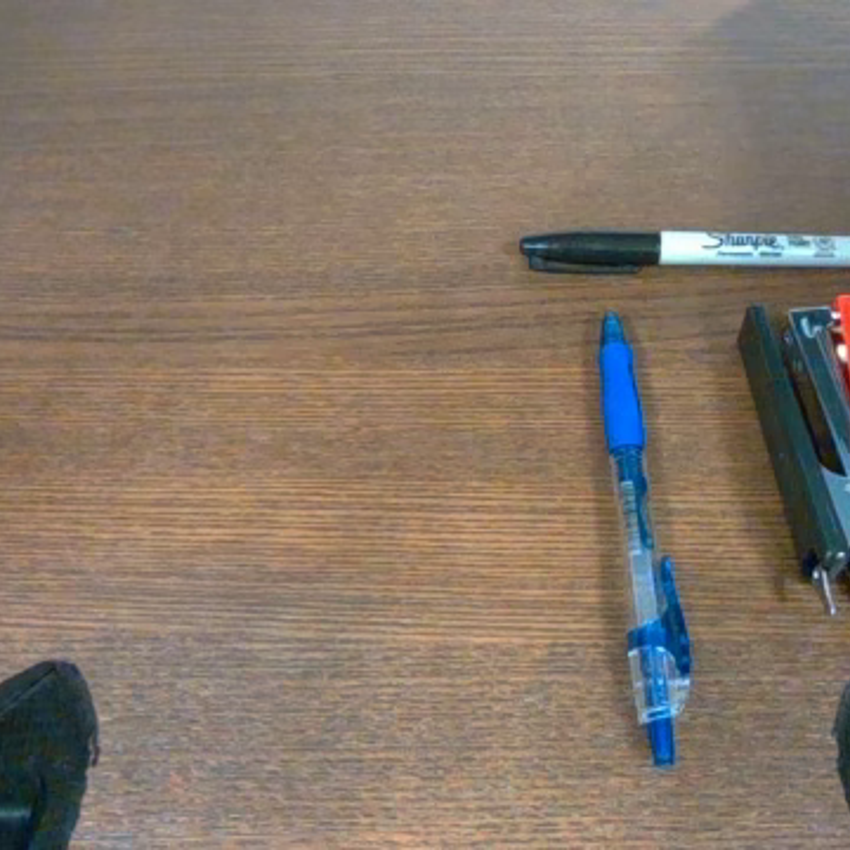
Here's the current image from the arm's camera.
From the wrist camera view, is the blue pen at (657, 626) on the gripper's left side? No
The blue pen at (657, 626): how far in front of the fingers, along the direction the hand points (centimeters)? 8.7
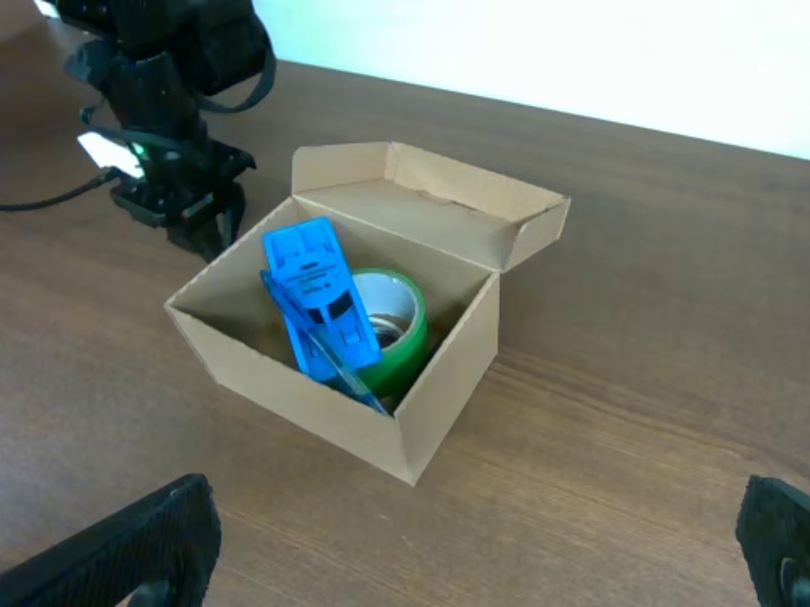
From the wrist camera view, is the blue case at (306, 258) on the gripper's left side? Yes
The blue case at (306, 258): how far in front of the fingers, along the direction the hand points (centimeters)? 30.6
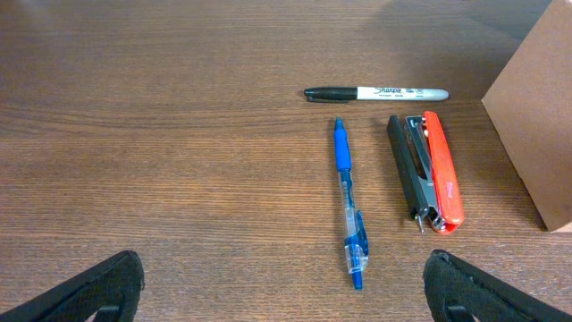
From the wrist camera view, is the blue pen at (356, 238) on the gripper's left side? No
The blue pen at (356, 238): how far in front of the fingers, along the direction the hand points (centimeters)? 8.6
